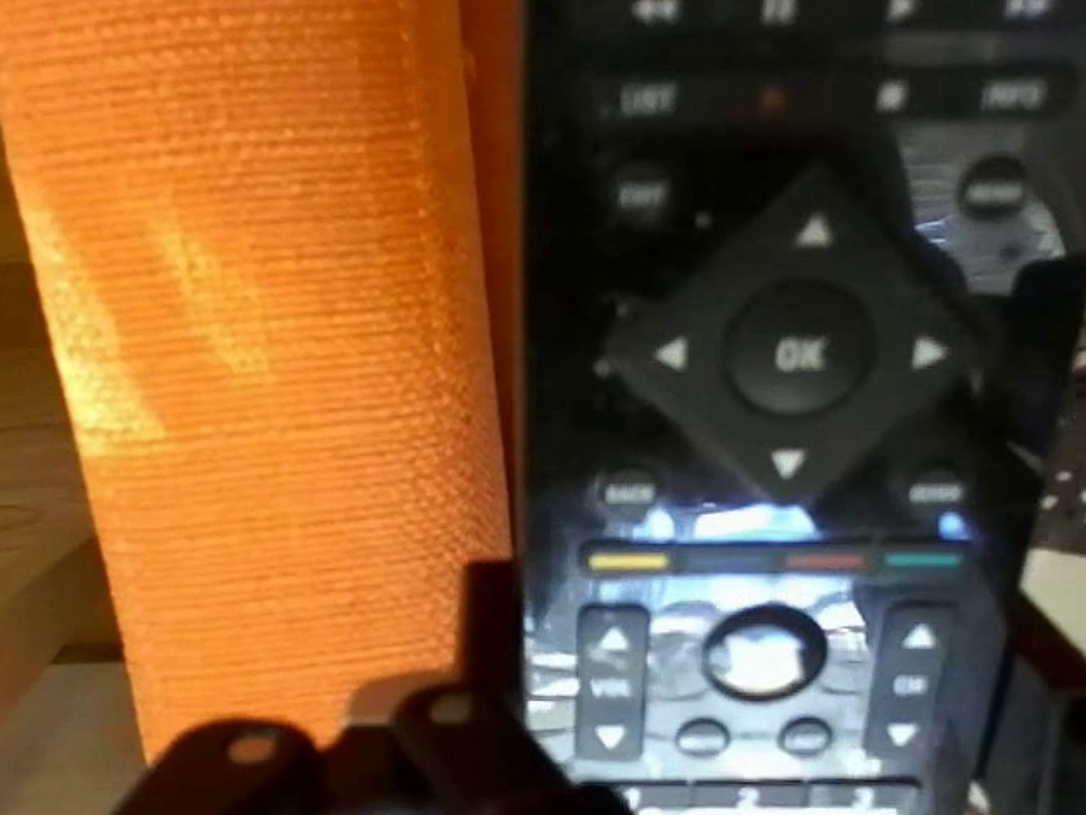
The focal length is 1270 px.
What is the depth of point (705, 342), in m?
0.13
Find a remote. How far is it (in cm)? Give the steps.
Pixel: (798, 263)
Edge pixels: (525, 379), (1064, 379)
Size in the image = 1064 - 525 = 539 px
Physical size ≈ 5.5 cm
Distance = focal length * physical size / size in the image = 1270 * 5.5 / 539 = 13.0 cm
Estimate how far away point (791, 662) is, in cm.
14.3
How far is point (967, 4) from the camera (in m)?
0.11
